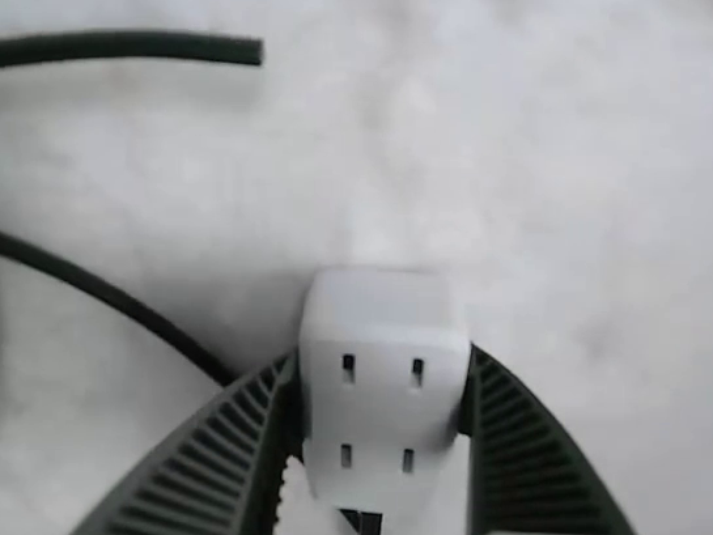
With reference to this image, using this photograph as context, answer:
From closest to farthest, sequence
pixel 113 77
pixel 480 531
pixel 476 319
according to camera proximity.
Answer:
pixel 480 531, pixel 113 77, pixel 476 319

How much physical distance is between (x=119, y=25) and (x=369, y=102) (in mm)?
46

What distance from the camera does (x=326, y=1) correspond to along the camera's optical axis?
0.104 meters

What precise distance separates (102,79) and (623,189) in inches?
4.07

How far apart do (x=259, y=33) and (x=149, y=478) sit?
77 mm

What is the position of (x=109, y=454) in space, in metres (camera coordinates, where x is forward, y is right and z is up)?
(0.158, -0.066, -0.050)

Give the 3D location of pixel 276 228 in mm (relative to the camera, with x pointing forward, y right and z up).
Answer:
(123, -17, 8)

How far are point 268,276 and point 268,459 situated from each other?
43mm

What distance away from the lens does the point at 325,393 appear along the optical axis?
0.385 feet

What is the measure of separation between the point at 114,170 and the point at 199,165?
17 mm

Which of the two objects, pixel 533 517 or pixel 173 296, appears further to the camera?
pixel 173 296

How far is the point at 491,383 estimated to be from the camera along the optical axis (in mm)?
115

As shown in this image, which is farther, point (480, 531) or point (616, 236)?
point (616, 236)

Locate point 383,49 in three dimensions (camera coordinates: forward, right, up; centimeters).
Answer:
(10.8, 0.5, 4.0)

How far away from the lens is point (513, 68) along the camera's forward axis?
109 millimetres

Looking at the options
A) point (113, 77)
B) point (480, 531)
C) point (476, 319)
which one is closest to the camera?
point (480, 531)

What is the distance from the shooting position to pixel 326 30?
10.6cm

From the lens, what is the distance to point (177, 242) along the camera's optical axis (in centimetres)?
12.7

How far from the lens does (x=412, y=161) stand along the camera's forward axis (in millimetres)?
117

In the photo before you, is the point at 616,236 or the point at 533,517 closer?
the point at 533,517

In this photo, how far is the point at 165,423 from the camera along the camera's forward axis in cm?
15.2

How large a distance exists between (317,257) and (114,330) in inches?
2.02

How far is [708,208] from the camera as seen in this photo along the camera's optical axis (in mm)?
122
